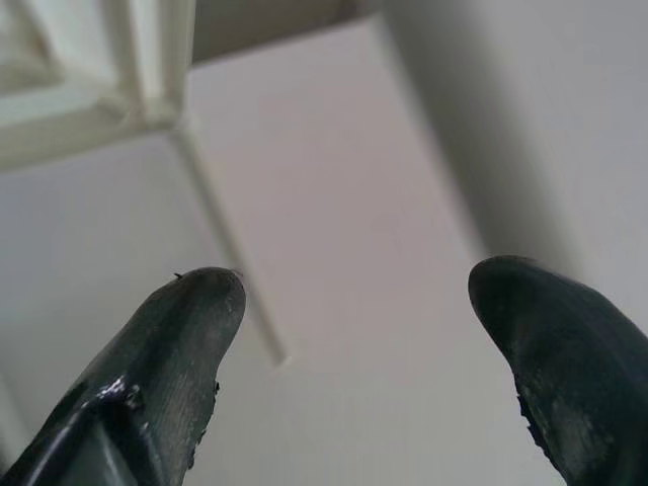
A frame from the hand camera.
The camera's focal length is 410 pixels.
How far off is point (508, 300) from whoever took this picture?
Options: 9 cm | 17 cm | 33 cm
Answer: 9 cm
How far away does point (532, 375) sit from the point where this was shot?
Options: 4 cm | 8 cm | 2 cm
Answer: 8 cm
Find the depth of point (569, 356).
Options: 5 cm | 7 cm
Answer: 7 cm
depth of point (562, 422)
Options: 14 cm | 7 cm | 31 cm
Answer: 7 cm
